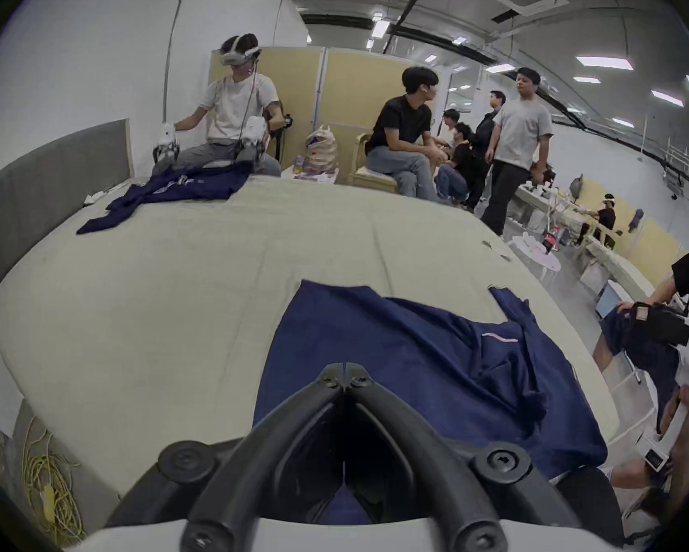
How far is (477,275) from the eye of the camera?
585 mm

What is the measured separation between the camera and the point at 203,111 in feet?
3.308

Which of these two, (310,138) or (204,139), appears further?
(310,138)

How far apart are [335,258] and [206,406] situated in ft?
1.317

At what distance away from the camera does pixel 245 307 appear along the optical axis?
0.381 metres

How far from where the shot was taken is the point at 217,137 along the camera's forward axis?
106.5cm

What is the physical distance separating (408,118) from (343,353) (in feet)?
5.294

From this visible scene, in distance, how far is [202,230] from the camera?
0.551 metres

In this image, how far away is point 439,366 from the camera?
32.1 centimetres

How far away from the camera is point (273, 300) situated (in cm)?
40.6

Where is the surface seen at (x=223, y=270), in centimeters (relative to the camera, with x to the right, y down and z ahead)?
(-25.3, -1.0, 44.3)

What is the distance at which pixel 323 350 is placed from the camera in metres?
0.335

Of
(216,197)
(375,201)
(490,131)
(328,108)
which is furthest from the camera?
(490,131)

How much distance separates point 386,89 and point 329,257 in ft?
5.920

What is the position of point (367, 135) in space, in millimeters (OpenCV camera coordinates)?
(166, -1024, 1478)

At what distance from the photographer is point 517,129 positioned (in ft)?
4.396

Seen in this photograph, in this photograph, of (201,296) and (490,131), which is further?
(490,131)

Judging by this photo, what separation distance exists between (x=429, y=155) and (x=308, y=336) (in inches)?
55.75

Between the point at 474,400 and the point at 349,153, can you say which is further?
the point at 349,153

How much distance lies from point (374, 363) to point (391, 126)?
1.494m

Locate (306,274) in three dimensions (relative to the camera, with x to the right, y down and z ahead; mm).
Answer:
(-80, -2, 475)

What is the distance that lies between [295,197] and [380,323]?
0.619 m

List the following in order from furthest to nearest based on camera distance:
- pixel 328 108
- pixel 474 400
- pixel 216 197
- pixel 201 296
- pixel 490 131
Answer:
pixel 490 131
pixel 328 108
pixel 216 197
pixel 201 296
pixel 474 400
